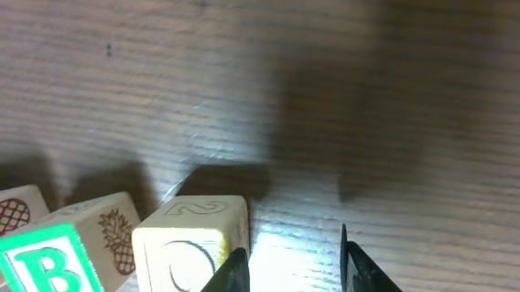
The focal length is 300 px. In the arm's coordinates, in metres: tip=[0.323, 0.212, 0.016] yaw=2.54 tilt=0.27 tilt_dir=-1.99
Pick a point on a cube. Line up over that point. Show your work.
Cube: at (22, 205)
Going straight down, the gripper lands at: (292, 240)
Error right in the image ≈ -0.102 m
Error up in the image ≈ 0.016 m
Image right, in the arm's axes = (cos(yaw), sin(yaw)) = (cos(2.54), sin(2.54)) = (-0.824, 0.566)
Image up, in the arm's axes = (-sin(yaw), cos(yaw)) = (-0.566, -0.824)
Move = error right × image right + error up × image up = -0.102 × (-0.824, 0.566) + 0.016 × (-0.566, -0.824) = (0.075, -0.071) m
Target = tip + move = (0.323, 0.212) + (0.075, -0.071) = (0.398, 0.141) m
Distance to move = √(0.075² + (-0.071)²) = 0.103 m
Lined up before moving (within 0.02 m)? 0.103 ≥ 0.02, so no
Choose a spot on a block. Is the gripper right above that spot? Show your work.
Block: at (187, 237)
Going straight down, the gripper lands at: (292, 240)
Error right in the image ≈ -0.031 m
Error up in the image ≈ 0.013 m
Image right, in the arm's axes = (cos(yaw), sin(yaw)) = (cos(2.54), sin(2.54)) = (-0.824, 0.566)
Image up, in the arm's axes = (-sin(yaw), cos(yaw)) = (-0.566, -0.824)
Move = error right × image right + error up × image up = -0.031 × (-0.824, 0.566) + 0.013 × (-0.566, -0.824) = (0.018, -0.028) m
Target = tip + move = (0.323, 0.212) + (0.018, -0.028) = (0.341, 0.184) m
Distance to move = √(0.018² + (-0.028)²) = 0.033 m
Lined up (within 0.02 m)? 0.033 ≥ 0.02, so no
